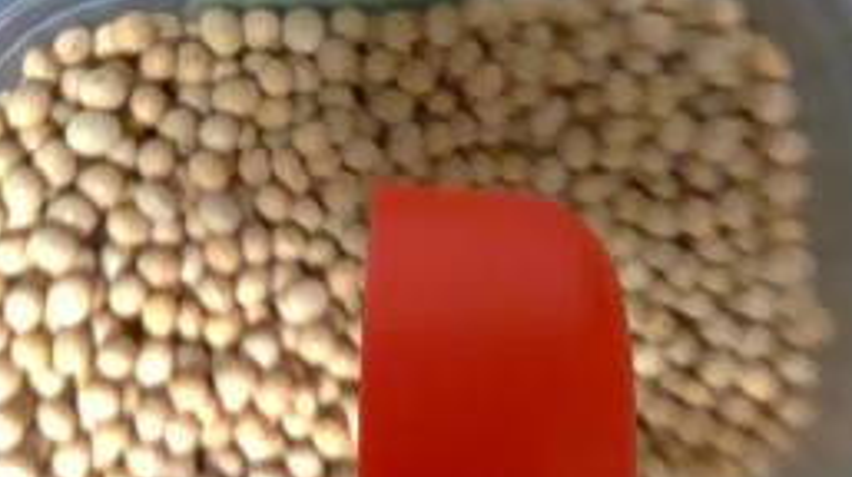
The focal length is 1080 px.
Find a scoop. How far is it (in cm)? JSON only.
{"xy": [495, 349], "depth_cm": 11.1}
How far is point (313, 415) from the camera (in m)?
0.181
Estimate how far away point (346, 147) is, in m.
0.180
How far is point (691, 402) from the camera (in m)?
0.187
